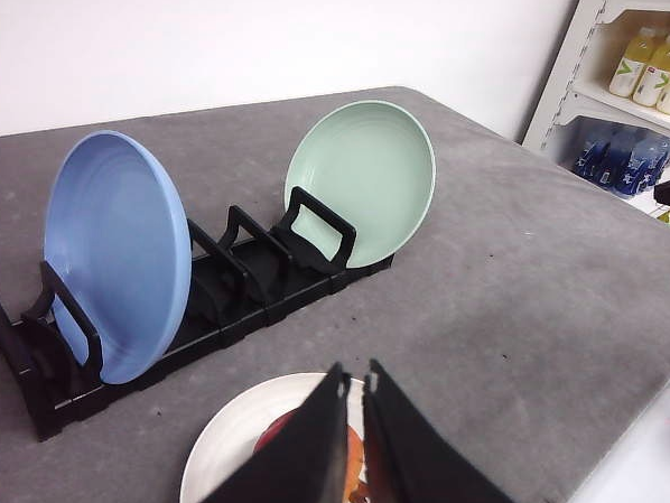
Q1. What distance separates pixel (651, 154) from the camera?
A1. Approx. 161.4 cm

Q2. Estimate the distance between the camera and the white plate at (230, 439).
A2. Approx. 40.6 cm

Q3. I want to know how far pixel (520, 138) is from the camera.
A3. Approx. 172.9 cm

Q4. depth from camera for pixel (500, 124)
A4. Approx. 160.6 cm

